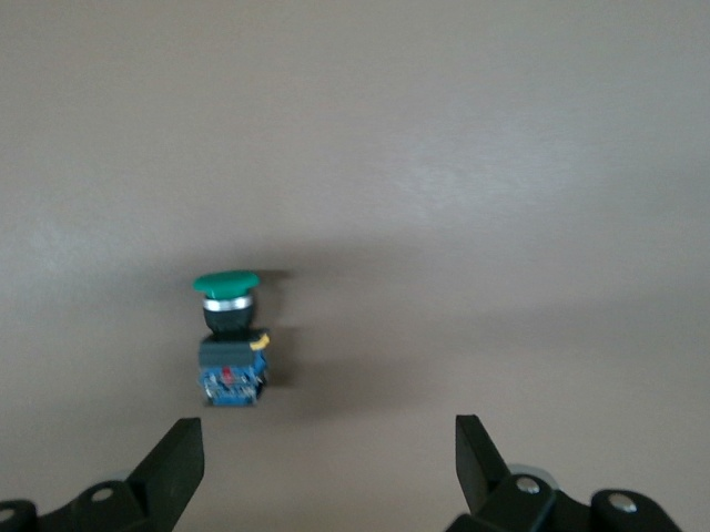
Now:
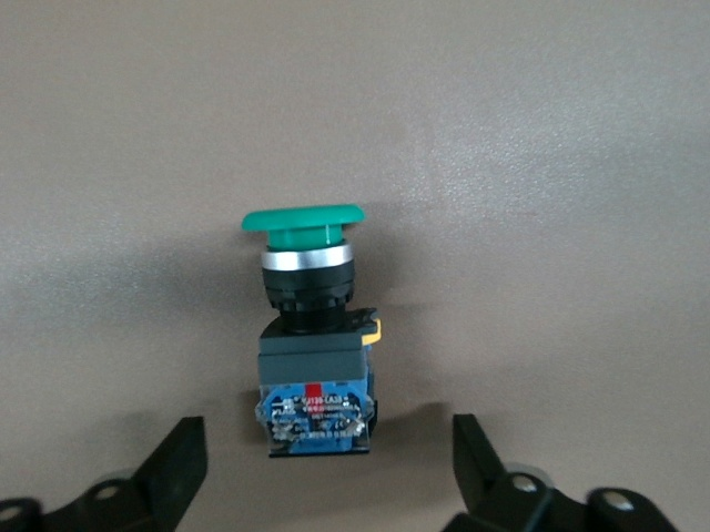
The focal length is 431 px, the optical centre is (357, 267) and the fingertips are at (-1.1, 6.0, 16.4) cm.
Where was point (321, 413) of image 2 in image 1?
[230, 384]
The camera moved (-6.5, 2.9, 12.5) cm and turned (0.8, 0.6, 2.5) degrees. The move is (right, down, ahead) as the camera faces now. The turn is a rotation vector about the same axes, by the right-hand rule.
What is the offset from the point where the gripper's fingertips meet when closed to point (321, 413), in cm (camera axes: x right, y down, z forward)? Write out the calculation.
Match in image 1: (230, 384)
Lens distortion: small
Without the rotation = (230, 384) rotated by (-0.8, -0.6, -2.5) degrees = (230, 396)
Disparity in x = 230 − 321 = -91 px
Pixels from centre = 230 − 357 = -127 px
Depth = (focal length × move right − pixels from centre × move ahead) ÷ disparity = (431 × (-6.5) − (-127) × 12.5) ÷ (-91) = (-2801.5 − (-1587.5)) ÷ (-91) = -1214 ÷ (-91) = 13.3 cm
Right of the camera = (x − centre x) × depth ÷ focal length = (321 − 357) × 13.3 ÷ 431 = -1.1 cm
Down from the camera = (y − centre y) × depth ÷ focal length = (413 − 267) × 13.3 ÷ 431 = 4.5 cm
From the fingertips = (right, down, depth) − fingertips = (-1.1, 4.5, 13.3) − (-1.1, 6.0, 16.4) = (0.0, -1.5, -3.1) cm
Between the fingers? maybe
